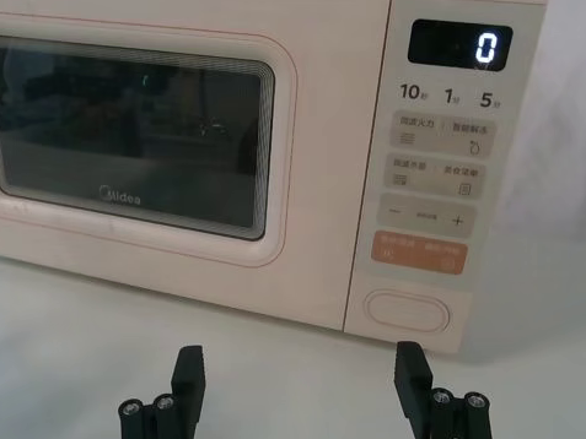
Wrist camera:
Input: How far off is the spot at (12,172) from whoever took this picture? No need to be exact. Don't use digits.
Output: Thirty-seven centimetres.
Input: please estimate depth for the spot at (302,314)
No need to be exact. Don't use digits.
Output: Thirty-six centimetres.
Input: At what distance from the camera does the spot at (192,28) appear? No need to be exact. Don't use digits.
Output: Twenty-nine centimetres.
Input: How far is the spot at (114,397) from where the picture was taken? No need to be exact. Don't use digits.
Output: Thirty centimetres.
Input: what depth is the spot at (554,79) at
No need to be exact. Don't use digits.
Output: Fifty-six centimetres.
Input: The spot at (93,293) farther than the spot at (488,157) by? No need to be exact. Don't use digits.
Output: Ten centimetres.
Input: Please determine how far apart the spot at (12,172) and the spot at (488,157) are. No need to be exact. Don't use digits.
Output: Thirty-five centimetres.
